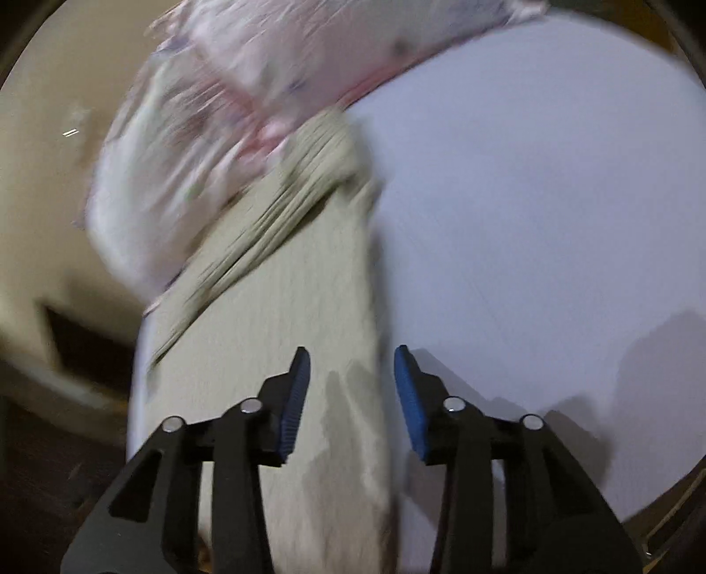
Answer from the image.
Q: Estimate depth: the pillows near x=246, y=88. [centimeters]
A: about 29 centimeters
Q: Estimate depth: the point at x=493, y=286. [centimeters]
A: about 11 centimeters
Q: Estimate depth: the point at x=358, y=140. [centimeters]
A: about 25 centimeters
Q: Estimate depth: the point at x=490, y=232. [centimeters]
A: about 12 centimeters
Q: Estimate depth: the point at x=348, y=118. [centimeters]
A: about 29 centimeters
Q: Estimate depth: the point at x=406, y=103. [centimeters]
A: about 23 centimeters
